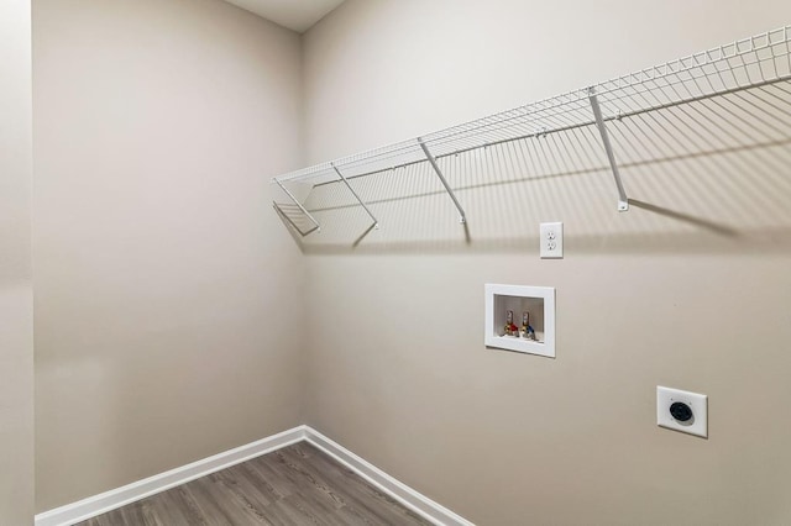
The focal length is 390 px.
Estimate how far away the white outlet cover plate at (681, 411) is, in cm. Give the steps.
Edges: (657, 386), (707, 437)
True size ~ 20.7 cm
Apparent size = sqrt((707 - 657)**2 + (437 - 386)**2) = 71 px
Distance = focal length * true size / apparent size = 390 * 20.7 / 71 = 113.7 cm
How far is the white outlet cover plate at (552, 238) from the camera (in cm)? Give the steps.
Edges: (551, 222), (551, 259)
True size ~ 13.3 cm
Apparent size = 259 - 222 = 37 px
Distance = focal length * true size / apparent size = 390 * 13.3 / 37 = 140.2 cm
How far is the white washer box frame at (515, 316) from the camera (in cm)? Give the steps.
Edges: (518, 284), (519, 352)
True size ~ 25.8 cm
Apparent size = sqrt((519 - 518)**2 + (352 - 284)**2) = 68 px
Distance = focal length * true size / apparent size = 390 * 25.8 / 68 = 148.0 cm
